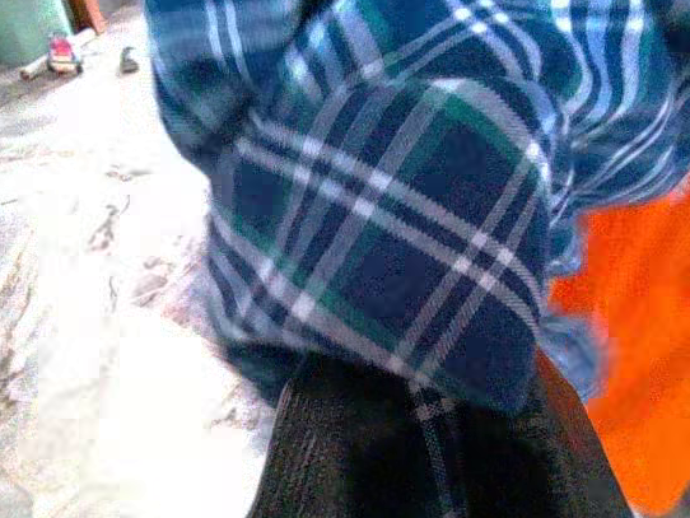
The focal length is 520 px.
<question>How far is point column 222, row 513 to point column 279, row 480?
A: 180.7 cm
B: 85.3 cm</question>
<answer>B</answer>
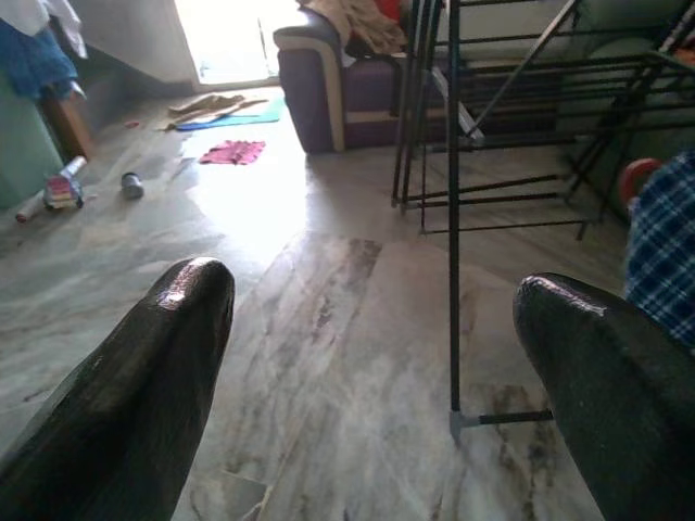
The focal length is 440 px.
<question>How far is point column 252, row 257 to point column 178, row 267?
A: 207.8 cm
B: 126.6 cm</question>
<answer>B</answer>
